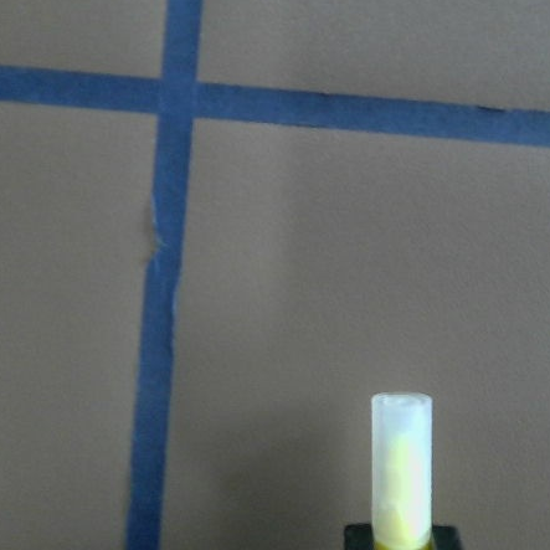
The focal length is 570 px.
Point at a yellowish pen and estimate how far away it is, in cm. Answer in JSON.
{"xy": [400, 469], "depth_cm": 13.7}
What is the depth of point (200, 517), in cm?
16.5
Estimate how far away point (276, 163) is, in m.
0.17
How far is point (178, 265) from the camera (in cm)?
16.5
